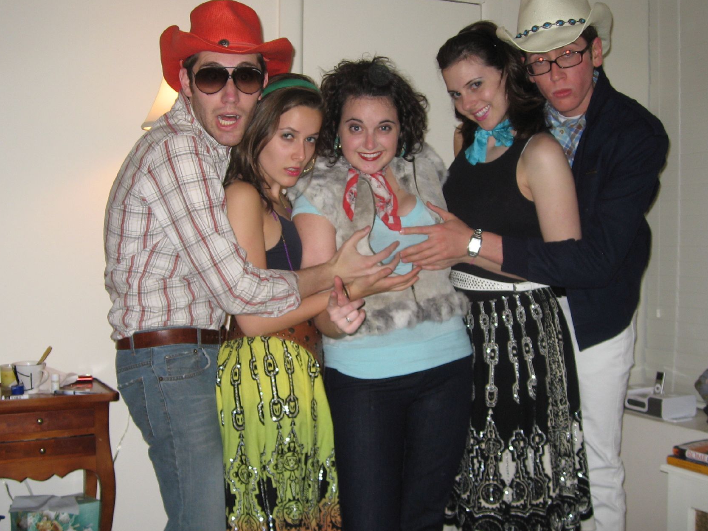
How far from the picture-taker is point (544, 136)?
1723 millimetres

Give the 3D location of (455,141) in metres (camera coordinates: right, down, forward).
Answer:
(0.35, -0.43, 2.18)

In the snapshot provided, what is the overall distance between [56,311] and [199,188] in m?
1.30

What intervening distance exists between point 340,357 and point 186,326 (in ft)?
1.32

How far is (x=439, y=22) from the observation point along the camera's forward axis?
2.95 metres

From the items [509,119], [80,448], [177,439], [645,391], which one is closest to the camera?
[177,439]

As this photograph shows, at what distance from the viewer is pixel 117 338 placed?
1.64 metres

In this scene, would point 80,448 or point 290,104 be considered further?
point 80,448

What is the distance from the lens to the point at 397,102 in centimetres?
179

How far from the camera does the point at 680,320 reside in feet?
9.46

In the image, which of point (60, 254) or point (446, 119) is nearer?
point (60, 254)

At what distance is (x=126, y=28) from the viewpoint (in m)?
2.51

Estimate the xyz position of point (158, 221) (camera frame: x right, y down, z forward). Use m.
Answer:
(-0.48, -0.11, 1.55)

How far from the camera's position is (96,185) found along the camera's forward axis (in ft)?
8.22

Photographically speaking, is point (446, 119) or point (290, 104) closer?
point (290, 104)

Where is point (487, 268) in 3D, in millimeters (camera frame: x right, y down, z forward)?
(367, 8, 1734)

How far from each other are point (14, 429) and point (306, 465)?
1137mm

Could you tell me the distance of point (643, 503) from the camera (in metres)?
2.61

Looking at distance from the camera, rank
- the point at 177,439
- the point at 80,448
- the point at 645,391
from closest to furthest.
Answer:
the point at 177,439 → the point at 80,448 → the point at 645,391

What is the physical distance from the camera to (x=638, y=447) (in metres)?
2.62

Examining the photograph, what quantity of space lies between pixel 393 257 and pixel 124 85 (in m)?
1.50

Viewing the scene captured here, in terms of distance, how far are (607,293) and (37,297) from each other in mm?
2073

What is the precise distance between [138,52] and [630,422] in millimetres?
2545
